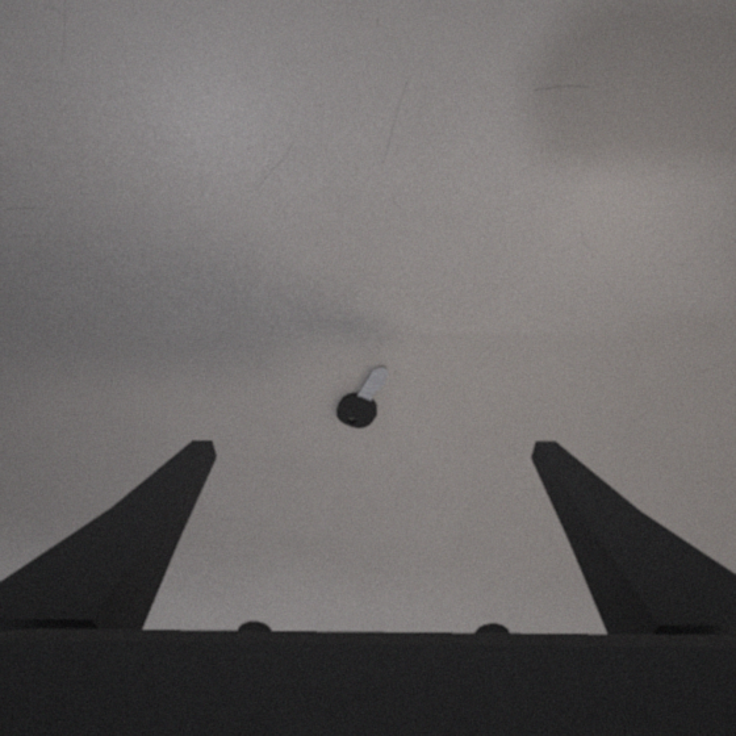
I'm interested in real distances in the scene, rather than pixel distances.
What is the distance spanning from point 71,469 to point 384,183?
0.744 ft

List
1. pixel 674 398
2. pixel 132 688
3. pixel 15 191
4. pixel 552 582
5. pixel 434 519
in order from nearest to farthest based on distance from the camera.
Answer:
pixel 132 688, pixel 15 191, pixel 674 398, pixel 434 519, pixel 552 582

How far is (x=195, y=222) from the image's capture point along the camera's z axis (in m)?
0.137

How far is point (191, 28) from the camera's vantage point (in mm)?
107

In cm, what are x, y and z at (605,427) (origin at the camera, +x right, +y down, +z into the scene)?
(11.7, 2.9, 18.5)

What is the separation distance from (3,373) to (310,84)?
188 mm

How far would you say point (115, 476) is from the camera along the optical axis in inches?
8.43

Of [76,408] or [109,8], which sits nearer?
[109,8]

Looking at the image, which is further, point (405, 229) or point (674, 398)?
point (674, 398)

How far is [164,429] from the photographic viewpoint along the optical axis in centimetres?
19.3

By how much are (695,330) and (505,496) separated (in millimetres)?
121

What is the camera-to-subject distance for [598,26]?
105mm

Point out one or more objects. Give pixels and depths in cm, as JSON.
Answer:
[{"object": "key", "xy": [362, 401], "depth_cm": 17.6}]

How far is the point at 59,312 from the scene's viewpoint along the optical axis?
15.8cm

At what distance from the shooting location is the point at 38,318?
0.160m

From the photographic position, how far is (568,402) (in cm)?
17.7

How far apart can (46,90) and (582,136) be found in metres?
0.168

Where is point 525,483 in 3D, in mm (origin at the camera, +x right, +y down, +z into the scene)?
(87, 64, 208)
